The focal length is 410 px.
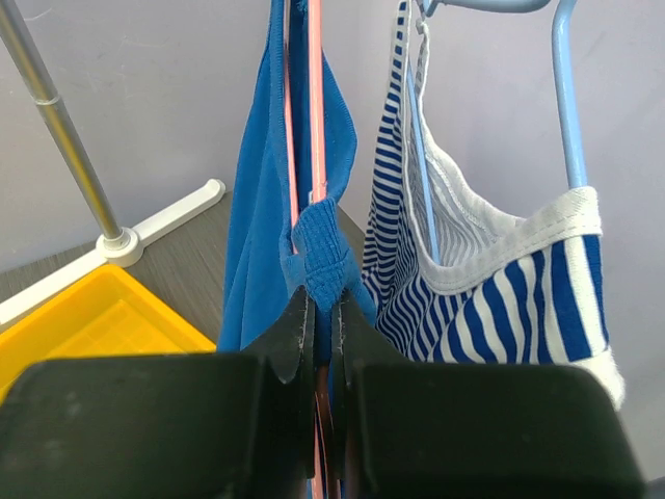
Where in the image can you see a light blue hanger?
(566, 94)

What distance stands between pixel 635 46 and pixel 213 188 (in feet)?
1.85

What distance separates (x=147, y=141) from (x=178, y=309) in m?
0.24

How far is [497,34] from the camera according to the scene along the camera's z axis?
36.1cm

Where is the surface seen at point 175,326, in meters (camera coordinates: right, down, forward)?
(-0.184, 0.090, 0.468)

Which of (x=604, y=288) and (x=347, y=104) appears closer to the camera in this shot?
(x=604, y=288)

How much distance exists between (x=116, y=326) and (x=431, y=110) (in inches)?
18.59

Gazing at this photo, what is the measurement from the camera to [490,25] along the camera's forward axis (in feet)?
1.19

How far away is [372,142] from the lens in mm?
573

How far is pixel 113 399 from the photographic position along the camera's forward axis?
0.03 meters

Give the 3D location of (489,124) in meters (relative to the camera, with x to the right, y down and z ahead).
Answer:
(0.156, -0.125, 0.405)

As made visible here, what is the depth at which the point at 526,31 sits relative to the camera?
1.112 ft

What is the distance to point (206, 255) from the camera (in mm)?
611

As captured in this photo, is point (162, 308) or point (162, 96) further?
point (162, 96)

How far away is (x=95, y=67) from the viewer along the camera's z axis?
1.567 ft

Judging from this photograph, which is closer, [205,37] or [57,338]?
[57,338]

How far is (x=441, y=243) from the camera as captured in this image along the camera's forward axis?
7.23 inches

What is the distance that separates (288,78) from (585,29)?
27.5cm

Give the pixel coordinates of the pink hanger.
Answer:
(317, 104)
